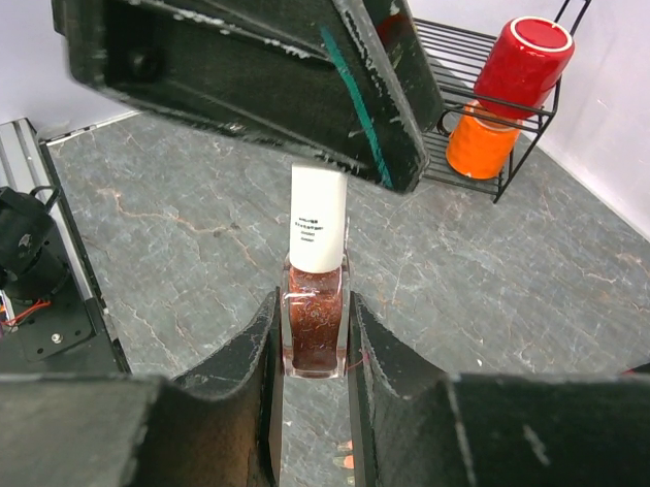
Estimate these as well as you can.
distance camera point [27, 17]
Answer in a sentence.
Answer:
The camera is 53.4 cm from point [27, 17].
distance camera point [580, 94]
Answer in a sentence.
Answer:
The camera is 61.7 cm from point [580, 94].
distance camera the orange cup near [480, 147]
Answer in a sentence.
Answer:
The camera is 56.7 cm from the orange cup near [480, 147].
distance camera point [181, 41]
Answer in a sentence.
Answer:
The camera is 9.4 cm from point [181, 41].
